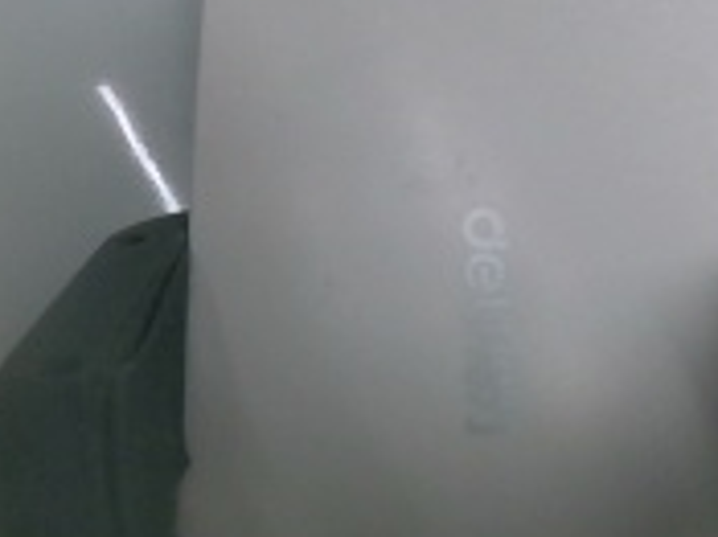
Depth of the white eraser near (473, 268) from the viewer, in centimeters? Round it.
9 centimeters
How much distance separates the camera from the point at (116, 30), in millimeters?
131 millimeters
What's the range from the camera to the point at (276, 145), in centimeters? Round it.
9 centimeters
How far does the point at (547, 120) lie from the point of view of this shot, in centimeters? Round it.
9 centimeters
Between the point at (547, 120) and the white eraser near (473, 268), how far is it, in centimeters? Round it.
2 centimeters
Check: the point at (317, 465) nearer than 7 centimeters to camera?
No
